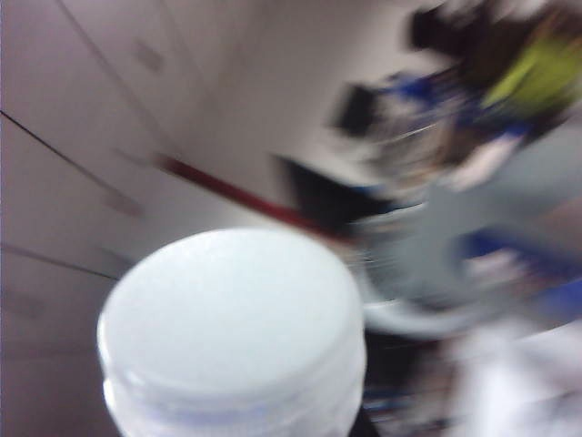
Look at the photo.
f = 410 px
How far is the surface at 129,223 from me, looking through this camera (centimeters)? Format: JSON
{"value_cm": 285.7}
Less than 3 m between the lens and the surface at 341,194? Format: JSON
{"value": true}
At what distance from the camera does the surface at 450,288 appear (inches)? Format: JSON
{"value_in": 19.6}
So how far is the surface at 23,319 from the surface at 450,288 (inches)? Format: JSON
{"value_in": 100.9}
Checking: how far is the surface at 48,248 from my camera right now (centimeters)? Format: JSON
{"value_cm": 225.6}
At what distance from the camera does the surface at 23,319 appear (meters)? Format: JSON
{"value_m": 2.334}
